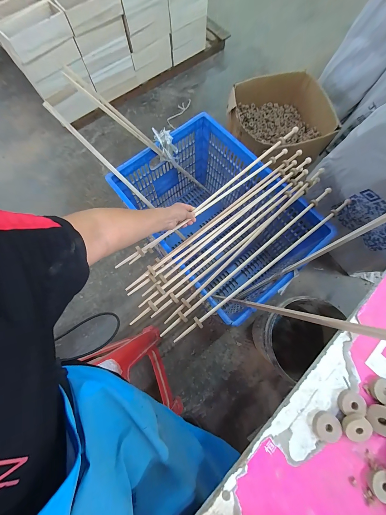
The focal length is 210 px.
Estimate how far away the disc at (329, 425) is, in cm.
29.5
